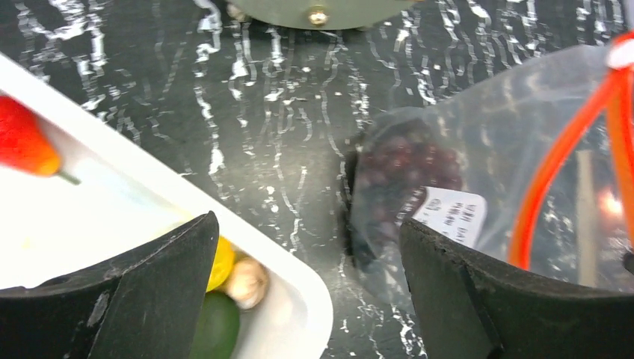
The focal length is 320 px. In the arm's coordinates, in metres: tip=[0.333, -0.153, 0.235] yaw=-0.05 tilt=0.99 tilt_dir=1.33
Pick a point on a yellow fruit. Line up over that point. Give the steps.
Yellow fruit: pixel (225, 254)
Spot straight below the gripper: (255, 216)
Gap right in the image ≈ -0.032 m
Gap up in the image ≈ -0.035 m
Image right, in the arm's axes = (cos(yaw), sin(yaw)) = (cos(-0.05), sin(-0.05)) = (0.999, -0.050)
Image up, in the arm's axes = (-sin(yaw), cos(yaw)) = (0.050, 0.999)
Move = gap right · image right + gap up · image up = -0.032 · (0.999, -0.050) + (-0.035) · (0.050, 0.999) = (-0.034, -0.033) m
New position = tip + move = (0.333, -0.153) + (-0.034, -0.033) = (0.299, -0.186) m
Distance to move = √((-0.034)² + (-0.033)²) = 0.047 m
Lined up already (within 0.02 m)? 0.047 ≥ 0.02, so no
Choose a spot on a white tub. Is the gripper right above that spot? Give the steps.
White tub: pixel (287, 327)
Spot straight below the gripper: (255, 216)
Gap right in the image ≈ 0.014 m
Gap up in the image ≈ -0.084 m
Image right, in the arm's axes = (cos(yaw), sin(yaw)) = (cos(-0.05), sin(-0.05)) = (0.999, -0.050)
Image up, in the arm's axes = (-sin(yaw), cos(yaw)) = (0.050, 0.999)
Move = gap right · image right + gap up · image up = 0.014 · (0.999, -0.050) + (-0.084) · (0.050, 0.999) = (0.010, -0.085) m
New position = tip + move = (0.333, -0.153) + (0.010, -0.085) = (0.343, -0.238) m
Distance to move = √(0.010² + (-0.085)²) = 0.086 m
Lined up (within 0.02 m)? 0.086 ≥ 0.02, so no
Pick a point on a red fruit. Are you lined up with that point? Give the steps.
Red fruit: pixel (27, 152)
Spot straight below the gripper: (255, 216)
Gap right in the image ≈ -0.204 m
Gap up in the image ≈ 0.056 m
Image right, in the arm's axes = (cos(yaw), sin(yaw)) = (cos(-0.05), sin(-0.05)) = (0.999, -0.050)
Image up, in the arm's axes = (-sin(yaw), cos(yaw)) = (0.050, 0.999)
Move = gap right · image right + gap up · image up = -0.204 · (0.999, -0.050) + 0.056 · (0.050, 0.999) = (-0.201, 0.066) m
New position = tip + move = (0.333, -0.153) + (-0.201, 0.066) = (0.132, -0.087) m
Distance to move = √((-0.201)² + 0.066²) = 0.212 m
Lined up (within 0.02 m)? 0.212 ≥ 0.02, so no
